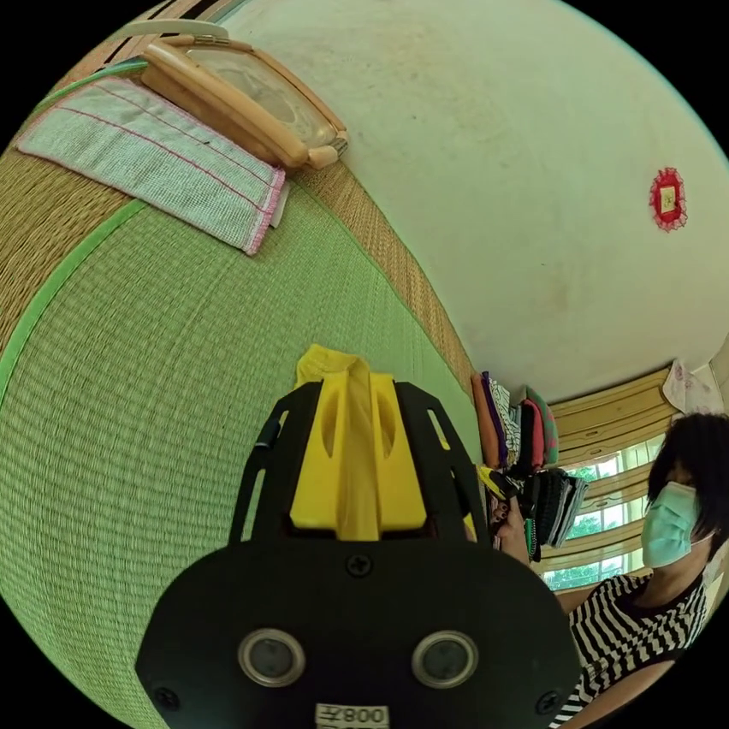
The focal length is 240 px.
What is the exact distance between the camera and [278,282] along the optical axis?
265 millimetres

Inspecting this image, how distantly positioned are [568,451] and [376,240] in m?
2.095

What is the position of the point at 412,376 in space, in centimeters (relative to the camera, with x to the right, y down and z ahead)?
(10.7, 2.5, 52.4)

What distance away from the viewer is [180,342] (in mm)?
156

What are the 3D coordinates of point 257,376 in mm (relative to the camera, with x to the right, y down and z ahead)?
(-100, 10, 212)

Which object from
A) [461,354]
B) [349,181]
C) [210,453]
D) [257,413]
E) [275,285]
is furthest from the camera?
[461,354]

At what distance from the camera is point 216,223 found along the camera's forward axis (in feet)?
0.630

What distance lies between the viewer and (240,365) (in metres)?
0.197

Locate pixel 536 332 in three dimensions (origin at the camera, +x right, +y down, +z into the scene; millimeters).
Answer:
(923, -185, 1097)

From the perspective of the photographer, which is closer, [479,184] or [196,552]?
[196,552]

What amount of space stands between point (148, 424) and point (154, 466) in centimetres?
2.9

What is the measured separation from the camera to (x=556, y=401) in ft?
5.662

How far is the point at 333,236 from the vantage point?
398 mm

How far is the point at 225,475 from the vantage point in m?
0.156

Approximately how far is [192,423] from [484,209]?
0.912 meters

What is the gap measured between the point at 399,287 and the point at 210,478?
0.593 m

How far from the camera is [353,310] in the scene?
0.390 metres

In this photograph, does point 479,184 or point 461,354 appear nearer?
point 479,184

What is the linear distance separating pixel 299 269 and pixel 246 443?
0.759 ft

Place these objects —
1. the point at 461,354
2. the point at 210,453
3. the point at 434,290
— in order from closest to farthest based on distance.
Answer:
the point at 210,453 < the point at 434,290 < the point at 461,354

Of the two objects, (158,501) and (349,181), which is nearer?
(158,501)

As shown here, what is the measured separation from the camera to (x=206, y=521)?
128mm

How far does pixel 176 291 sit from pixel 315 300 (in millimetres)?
181
